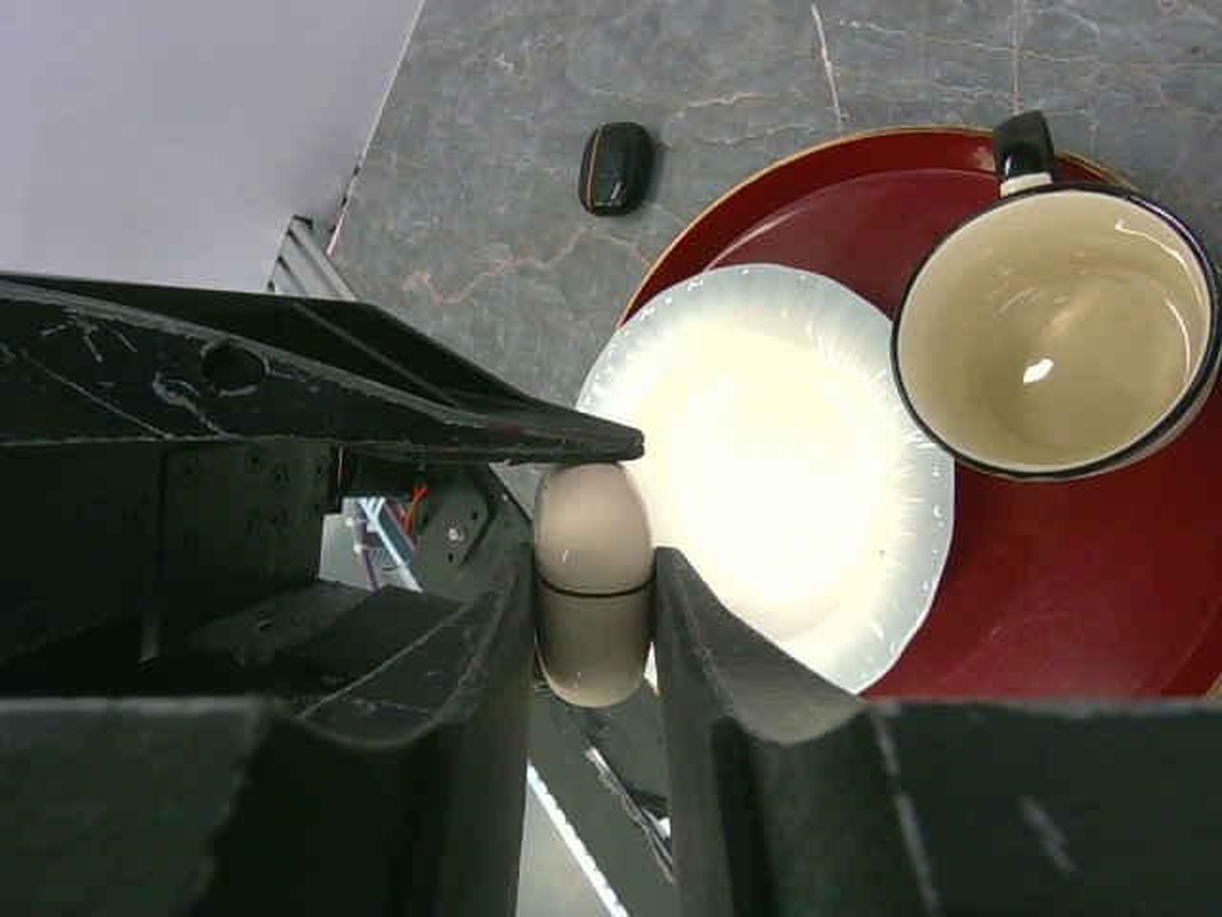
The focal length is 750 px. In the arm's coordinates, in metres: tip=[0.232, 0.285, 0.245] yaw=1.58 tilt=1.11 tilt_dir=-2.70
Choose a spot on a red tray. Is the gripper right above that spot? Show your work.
Red tray: pixel (1079, 583)
Spot straight below the gripper: (912, 540)
Error right in the image ≈ 0.050 m
Error up in the image ≈ -0.017 m
Image right, in the arm's axes = (cos(yaw), sin(yaw)) = (cos(1.58), sin(1.58)) = (-0.009, 1.000)
Image up, in the arm's axes = (-sin(yaw), cos(yaw)) = (-1.000, -0.009)
Move = error right × image right + error up × image up = 0.050 × (-0.009, 1.000) + (-0.017) × (-1.000, -0.009) = (0.017, 0.050) m
New position = tip + move = (0.232, 0.285) + (0.017, 0.050) = (0.249, 0.335) m
Length of the move = √(0.017² + 0.050²) = 0.053 m
Lined up (within 0.02 m)? 0.053 ≥ 0.02, so no
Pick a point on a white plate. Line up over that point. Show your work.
White plate: pixel (787, 472)
Spot straight below the gripper: (912, 540)
Error right in the image ≈ -0.066 m
Error up in the image ≈ 0.032 m
Image right, in the arm's axes = (cos(yaw), sin(yaw)) = (cos(1.58), sin(1.58)) = (-0.009, 1.000)
Image up, in the arm's axes = (-sin(yaw), cos(yaw)) = (-1.000, -0.009)
Move = error right × image right + error up × image up = -0.066 × (-0.009, 1.000) + 0.032 × (-1.000, -0.009) = (-0.031, -0.066) m
New position = tip + move = (0.232, 0.285) + (-0.031, -0.066) = (0.201, 0.219) m
Length of the move = √((-0.031)² + (-0.066)²) = 0.073 m
Lined up before the move (within 0.02 m)? 0.073 ≥ 0.02, so no
